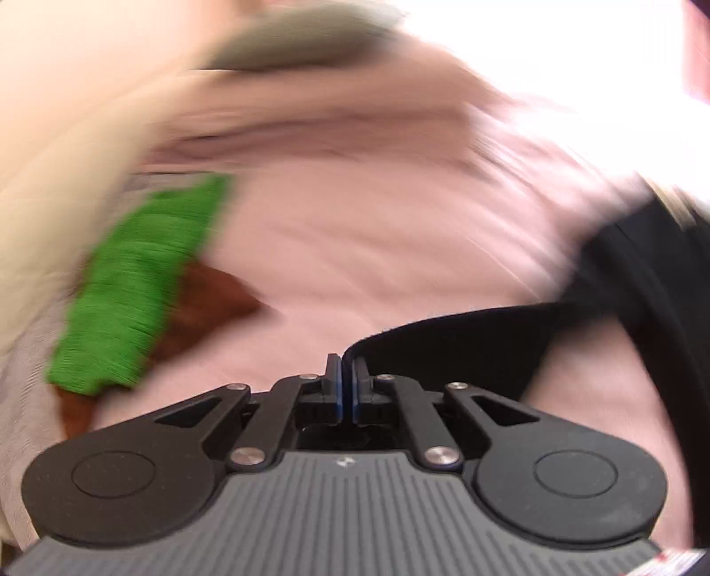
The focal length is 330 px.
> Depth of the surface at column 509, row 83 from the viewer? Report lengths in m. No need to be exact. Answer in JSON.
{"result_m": 0.74}
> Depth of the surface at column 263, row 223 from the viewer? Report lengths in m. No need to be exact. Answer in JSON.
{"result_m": 0.46}
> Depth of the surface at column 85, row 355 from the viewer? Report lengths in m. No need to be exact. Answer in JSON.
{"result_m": 0.28}
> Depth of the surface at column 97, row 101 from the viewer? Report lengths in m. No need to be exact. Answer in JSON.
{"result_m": 0.56}
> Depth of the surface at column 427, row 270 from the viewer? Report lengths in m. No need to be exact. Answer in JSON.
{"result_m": 0.36}
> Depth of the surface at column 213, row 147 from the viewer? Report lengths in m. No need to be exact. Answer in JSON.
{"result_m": 0.60}
